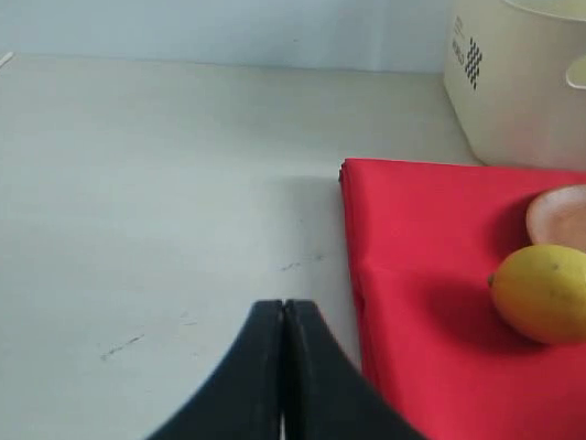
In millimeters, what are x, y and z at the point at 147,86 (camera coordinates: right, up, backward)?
(-166, 152, -611)

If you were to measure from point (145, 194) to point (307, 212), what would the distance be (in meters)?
0.136

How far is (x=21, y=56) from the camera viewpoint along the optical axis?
664mm

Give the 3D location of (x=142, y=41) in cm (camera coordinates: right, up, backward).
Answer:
(-18.3, 21.8, -65.2)

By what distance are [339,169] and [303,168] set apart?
3.3 cm

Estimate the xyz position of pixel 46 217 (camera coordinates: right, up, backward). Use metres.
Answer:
(-0.192, 0.002, -0.422)

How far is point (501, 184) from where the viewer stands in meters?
0.438

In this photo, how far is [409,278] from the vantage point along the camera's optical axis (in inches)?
13.81

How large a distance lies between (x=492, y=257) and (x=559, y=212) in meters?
0.075

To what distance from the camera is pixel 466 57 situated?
20.46 inches

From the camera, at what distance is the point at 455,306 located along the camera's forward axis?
0.335 metres

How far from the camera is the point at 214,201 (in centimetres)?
44.8

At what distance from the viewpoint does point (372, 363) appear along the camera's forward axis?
306 millimetres

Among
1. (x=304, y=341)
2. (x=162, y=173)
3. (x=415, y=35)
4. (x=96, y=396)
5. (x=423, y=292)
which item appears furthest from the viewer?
(x=415, y=35)

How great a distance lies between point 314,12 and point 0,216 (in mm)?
401

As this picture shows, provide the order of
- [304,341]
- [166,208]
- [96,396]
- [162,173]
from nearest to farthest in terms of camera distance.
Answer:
[304,341] < [96,396] < [166,208] < [162,173]

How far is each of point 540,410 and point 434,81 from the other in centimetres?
44.8

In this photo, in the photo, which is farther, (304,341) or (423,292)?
(423,292)

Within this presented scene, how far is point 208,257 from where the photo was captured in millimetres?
395

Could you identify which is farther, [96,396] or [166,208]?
[166,208]

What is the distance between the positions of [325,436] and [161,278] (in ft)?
1.054

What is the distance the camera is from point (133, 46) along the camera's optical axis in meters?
0.657

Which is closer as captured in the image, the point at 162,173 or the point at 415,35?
the point at 162,173
